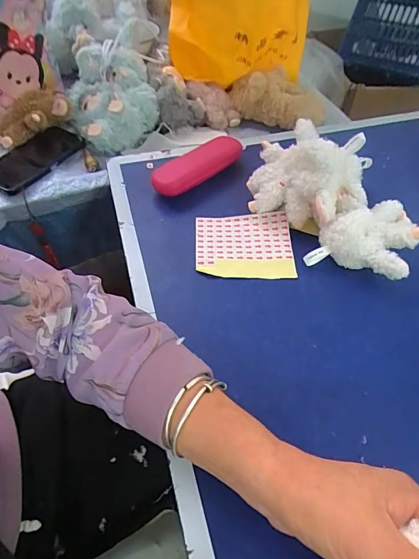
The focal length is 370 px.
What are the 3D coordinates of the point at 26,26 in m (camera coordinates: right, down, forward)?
(-0.268, -0.370, 0.535)

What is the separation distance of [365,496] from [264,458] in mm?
62

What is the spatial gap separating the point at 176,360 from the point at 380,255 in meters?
0.264

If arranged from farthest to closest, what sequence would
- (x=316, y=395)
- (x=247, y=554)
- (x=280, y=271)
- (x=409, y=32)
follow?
(x=409, y=32) > (x=280, y=271) > (x=316, y=395) > (x=247, y=554)

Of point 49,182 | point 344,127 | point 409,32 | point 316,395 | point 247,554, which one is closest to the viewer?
point 247,554

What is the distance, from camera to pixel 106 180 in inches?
21.74

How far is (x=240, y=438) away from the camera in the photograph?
25.5 centimetres

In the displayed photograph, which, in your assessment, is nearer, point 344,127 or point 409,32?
point 344,127

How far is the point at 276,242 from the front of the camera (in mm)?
463

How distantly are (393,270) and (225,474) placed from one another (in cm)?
28.6

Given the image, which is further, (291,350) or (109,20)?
(109,20)

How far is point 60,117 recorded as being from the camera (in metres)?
0.589

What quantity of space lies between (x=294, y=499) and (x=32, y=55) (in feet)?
2.216

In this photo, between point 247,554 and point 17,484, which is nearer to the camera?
point 247,554

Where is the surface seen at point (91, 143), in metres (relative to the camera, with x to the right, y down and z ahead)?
(-0.189, -0.219, 0.588)

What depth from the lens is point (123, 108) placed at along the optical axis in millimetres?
557

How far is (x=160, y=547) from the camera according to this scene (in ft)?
2.333

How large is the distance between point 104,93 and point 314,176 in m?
0.378

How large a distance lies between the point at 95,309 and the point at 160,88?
16.54 inches

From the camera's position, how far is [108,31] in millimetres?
685

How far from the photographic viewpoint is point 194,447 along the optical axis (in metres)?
0.271

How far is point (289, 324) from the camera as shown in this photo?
39.5cm

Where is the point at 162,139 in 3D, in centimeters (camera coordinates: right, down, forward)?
(-7.8, -23.1, 60.7)
